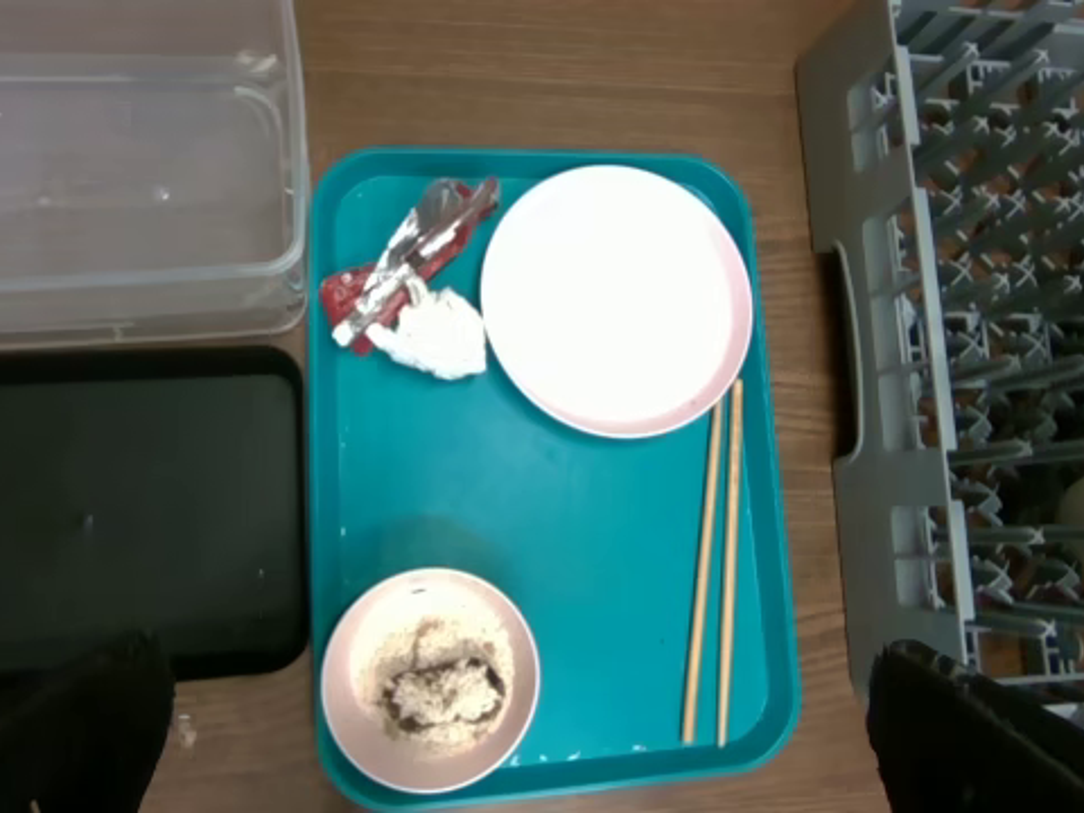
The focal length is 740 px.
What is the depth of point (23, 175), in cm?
45.6
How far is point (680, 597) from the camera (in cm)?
48.3
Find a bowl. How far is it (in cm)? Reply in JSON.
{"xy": [434, 590], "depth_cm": 43.1}
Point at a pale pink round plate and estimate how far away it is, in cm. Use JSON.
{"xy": [615, 272], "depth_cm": 50.5}
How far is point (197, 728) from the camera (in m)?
0.426
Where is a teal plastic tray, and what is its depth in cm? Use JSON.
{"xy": [459, 484], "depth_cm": 47.1}
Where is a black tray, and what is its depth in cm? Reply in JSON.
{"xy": [53, 497], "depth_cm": 43.1}
